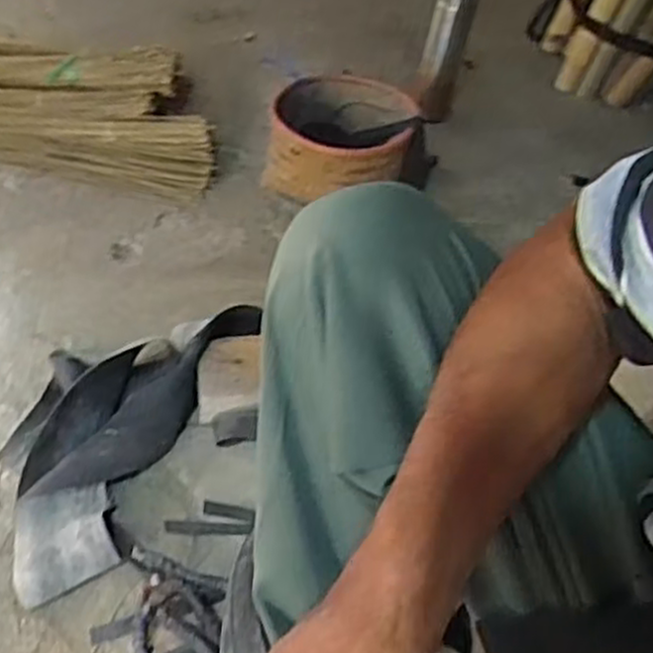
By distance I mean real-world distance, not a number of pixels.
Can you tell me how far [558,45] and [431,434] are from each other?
1.424m

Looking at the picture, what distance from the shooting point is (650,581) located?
0.429m

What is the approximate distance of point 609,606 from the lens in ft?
1.420

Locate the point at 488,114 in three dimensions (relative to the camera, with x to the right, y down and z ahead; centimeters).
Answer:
(28.5, -38.1, 147.1)

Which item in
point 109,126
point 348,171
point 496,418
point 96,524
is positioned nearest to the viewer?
point 496,418

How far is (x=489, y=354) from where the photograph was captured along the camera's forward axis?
382 mm

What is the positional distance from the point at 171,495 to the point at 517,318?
527 mm

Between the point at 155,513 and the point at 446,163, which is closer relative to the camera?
the point at 155,513

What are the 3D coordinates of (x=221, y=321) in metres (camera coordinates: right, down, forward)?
(-0.120, -0.006, 0.889)

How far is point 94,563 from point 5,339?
0.347 m

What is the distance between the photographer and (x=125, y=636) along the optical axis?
2.278 ft

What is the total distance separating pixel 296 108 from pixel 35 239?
1.401ft

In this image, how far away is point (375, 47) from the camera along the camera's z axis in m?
1.484

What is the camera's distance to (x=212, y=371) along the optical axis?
2.812 feet

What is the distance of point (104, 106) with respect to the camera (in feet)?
3.928

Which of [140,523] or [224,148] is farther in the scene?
[224,148]

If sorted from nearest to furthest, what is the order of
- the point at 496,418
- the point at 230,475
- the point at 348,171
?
1. the point at 496,418
2. the point at 230,475
3. the point at 348,171

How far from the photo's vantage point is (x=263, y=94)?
4.387 feet

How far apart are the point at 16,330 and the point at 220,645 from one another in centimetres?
50.3

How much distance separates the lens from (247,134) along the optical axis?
50.58 inches

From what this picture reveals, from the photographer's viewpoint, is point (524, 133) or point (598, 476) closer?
point (598, 476)

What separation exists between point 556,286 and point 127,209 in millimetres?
836

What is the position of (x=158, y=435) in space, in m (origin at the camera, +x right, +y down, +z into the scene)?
(-0.174, 0.113, 0.803)
